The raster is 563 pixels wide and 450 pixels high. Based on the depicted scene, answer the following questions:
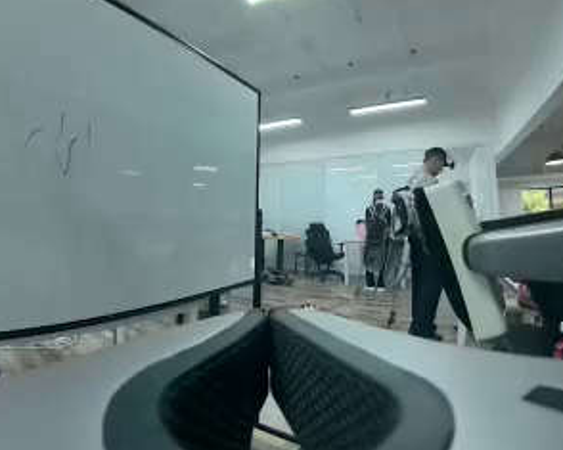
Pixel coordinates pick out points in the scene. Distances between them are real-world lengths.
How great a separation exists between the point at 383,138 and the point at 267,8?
362.6 centimetres

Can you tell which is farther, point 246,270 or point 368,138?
point 368,138

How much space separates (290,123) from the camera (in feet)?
19.883

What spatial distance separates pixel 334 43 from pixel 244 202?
13.246ft

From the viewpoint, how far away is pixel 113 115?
69.2 cm

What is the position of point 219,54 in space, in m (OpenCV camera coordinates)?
(-1.012, -2.799, 4.150)

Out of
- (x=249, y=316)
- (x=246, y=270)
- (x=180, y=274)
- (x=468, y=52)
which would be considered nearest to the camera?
(x=249, y=316)

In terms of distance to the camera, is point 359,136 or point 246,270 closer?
point 246,270

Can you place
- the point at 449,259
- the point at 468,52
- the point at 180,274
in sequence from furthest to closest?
the point at 468,52
the point at 180,274
the point at 449,259

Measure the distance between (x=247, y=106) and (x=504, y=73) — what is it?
5101 millimetres

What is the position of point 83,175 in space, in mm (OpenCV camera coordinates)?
(-507, -113, 635)

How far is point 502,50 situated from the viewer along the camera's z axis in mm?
3608

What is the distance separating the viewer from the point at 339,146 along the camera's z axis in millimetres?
5923

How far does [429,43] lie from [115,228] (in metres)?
5.198

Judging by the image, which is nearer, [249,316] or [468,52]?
[249,316]

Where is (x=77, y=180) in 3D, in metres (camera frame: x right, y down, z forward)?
(-0.514, -0.096, 0.623)

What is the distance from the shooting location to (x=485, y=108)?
5103mm

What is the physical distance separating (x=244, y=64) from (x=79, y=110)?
15.256 feet

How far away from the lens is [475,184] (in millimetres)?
5324

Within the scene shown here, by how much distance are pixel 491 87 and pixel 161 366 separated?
6894 millimetres

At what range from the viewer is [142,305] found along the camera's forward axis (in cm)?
82.3

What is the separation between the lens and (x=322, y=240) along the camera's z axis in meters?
5.717

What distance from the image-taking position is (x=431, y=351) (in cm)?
7.8
